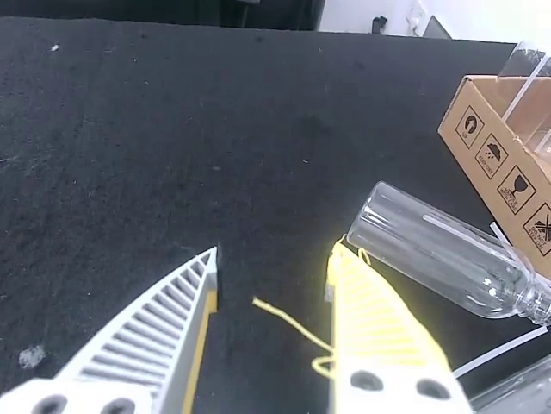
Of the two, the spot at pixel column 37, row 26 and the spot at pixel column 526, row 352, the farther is the spot at pixel column 37, row 26.
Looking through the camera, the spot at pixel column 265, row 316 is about 21.5 cm away.
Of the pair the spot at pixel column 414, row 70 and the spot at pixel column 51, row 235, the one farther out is the spot at pixel column 414, row 70.
